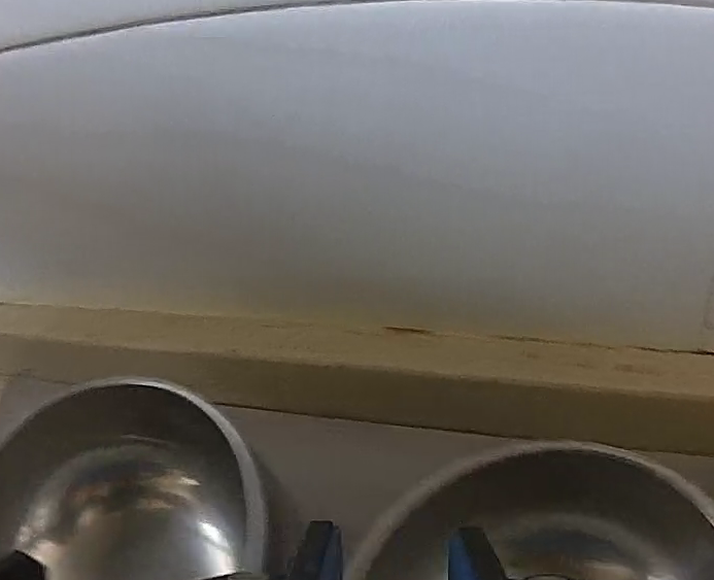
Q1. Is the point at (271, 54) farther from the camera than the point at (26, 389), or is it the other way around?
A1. the point at (26, 389)

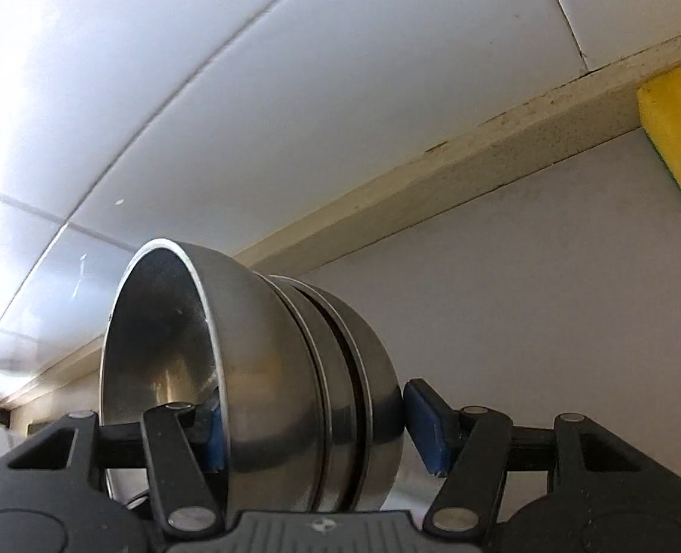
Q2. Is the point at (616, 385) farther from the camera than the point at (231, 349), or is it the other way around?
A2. the point at (616, 385)

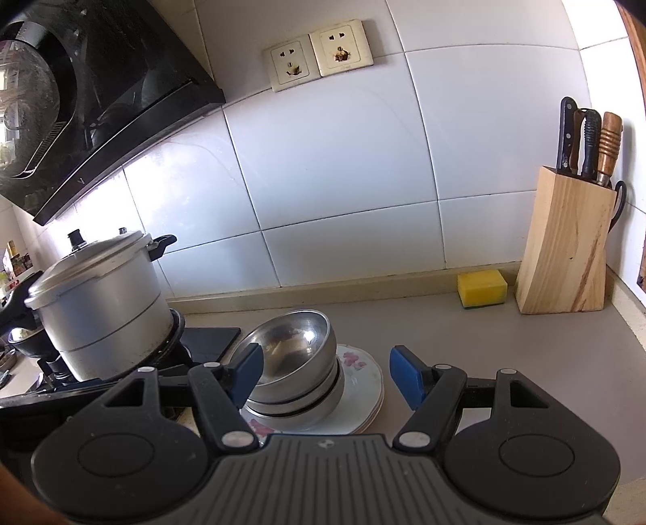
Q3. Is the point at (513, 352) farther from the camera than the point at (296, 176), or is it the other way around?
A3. the point at (296, 176)

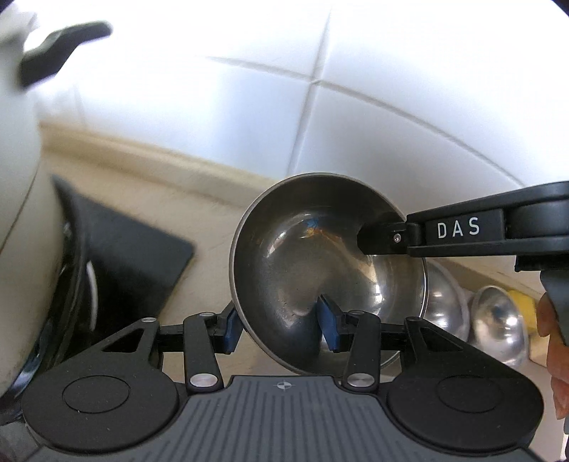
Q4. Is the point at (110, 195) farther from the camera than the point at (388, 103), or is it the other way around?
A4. the point at (110, 195)

